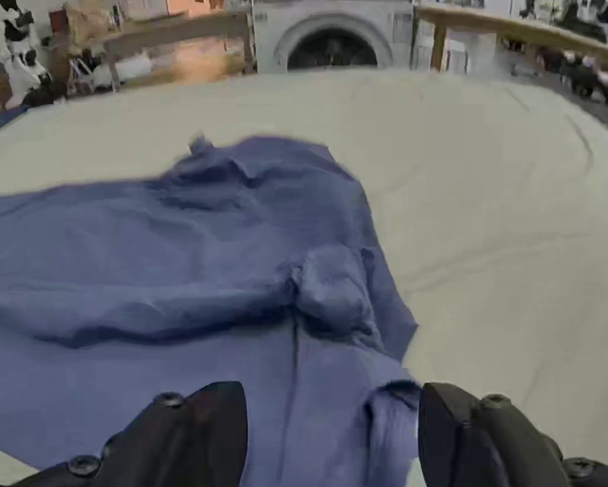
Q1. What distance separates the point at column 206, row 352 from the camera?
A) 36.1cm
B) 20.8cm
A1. B

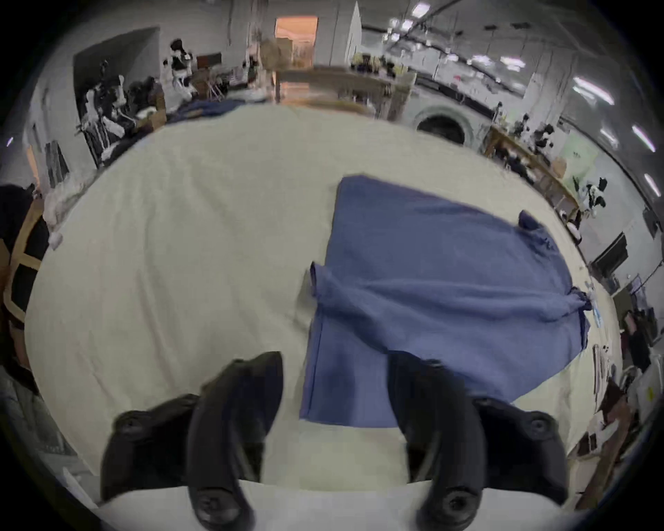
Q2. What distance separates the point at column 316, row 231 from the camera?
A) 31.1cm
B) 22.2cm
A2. B

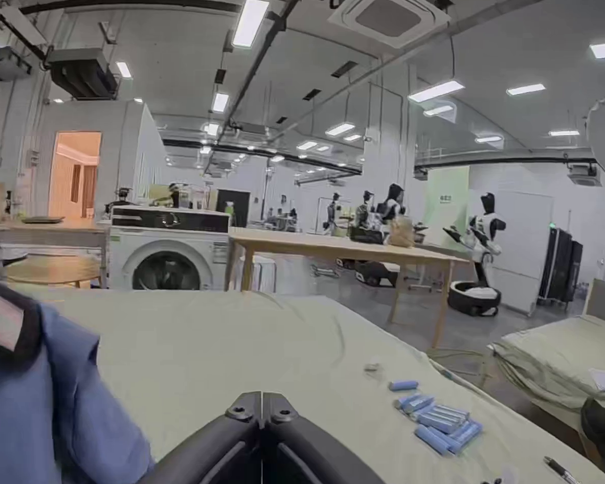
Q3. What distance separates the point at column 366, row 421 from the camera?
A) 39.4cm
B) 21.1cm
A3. A

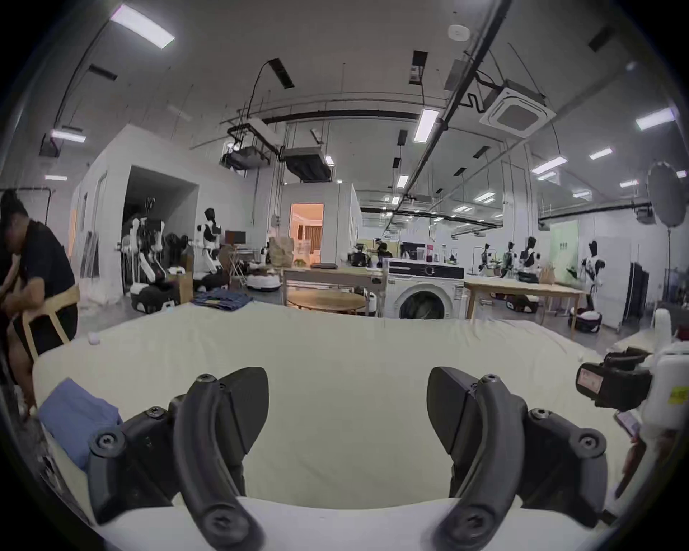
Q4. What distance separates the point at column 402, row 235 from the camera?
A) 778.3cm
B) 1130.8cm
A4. A

